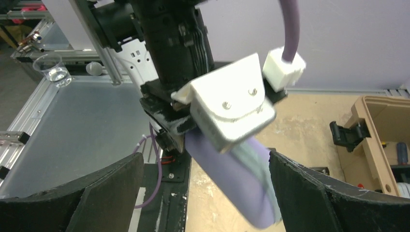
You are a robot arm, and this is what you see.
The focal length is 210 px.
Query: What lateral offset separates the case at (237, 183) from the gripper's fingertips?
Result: 26 millimeters to the right
